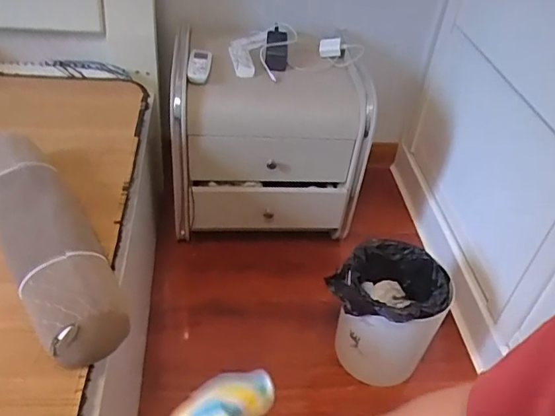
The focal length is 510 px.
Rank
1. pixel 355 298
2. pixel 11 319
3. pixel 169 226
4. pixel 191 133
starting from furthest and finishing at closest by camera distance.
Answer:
pixel 169 226
pixel 191 133
pixel 355 298
pixel 11 319

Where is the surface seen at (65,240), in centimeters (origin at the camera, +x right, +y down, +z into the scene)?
(-30.3, 4.6, 72.7)

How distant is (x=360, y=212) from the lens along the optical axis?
1456mm

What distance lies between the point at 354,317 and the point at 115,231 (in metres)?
0.501

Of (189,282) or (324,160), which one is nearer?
(324,160)

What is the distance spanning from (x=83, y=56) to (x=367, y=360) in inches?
41.64

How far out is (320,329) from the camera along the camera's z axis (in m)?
1.328

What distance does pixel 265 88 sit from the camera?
4.469 ft

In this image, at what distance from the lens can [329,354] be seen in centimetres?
132.7

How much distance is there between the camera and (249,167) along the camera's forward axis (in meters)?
1.299

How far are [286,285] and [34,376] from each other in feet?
2.582

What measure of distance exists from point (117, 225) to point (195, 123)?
41.6 cm

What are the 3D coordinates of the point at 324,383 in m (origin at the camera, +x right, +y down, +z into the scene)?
(0.109, 0.404, 1.173)

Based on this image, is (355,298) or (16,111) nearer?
(355,298)

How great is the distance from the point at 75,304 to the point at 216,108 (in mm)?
701

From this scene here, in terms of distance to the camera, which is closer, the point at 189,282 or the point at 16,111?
the point at 16,111

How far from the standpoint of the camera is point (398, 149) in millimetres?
1757

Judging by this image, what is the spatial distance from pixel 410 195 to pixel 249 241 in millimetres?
547

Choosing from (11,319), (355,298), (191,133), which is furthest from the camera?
(191,133)

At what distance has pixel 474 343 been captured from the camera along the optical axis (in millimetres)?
1176

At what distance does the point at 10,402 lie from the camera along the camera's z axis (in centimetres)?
62.5

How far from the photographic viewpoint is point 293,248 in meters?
1.453

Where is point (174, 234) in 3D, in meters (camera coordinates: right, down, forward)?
(-0.291, 0.073, 1.433)
